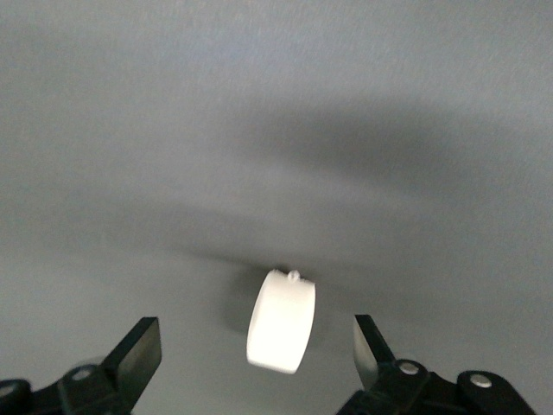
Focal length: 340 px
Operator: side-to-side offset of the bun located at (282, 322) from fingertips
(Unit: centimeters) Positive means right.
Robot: +1.2
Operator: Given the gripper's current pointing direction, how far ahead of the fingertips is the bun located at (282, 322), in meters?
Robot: 0.035
